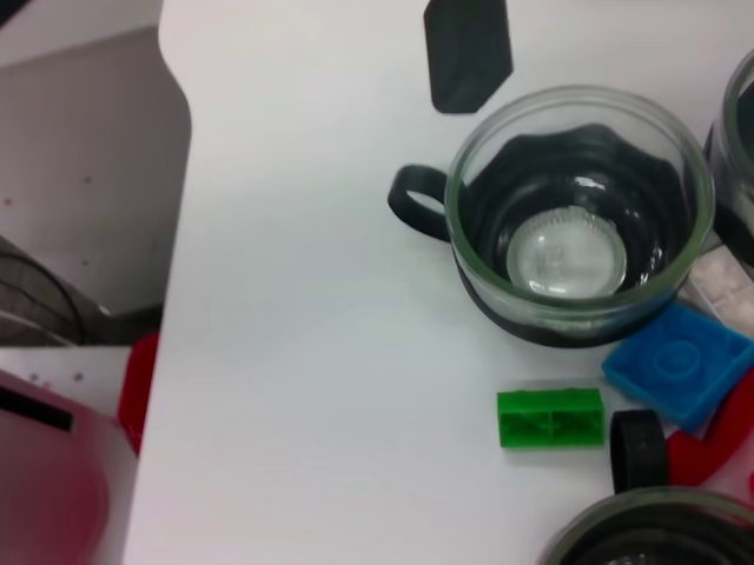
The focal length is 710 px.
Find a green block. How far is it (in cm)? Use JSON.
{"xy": [549, 419], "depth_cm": 22.3}
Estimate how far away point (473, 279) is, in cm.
21.7
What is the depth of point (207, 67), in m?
0.325
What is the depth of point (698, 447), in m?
0.216
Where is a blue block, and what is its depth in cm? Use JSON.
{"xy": [676, 365], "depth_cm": 22.3}
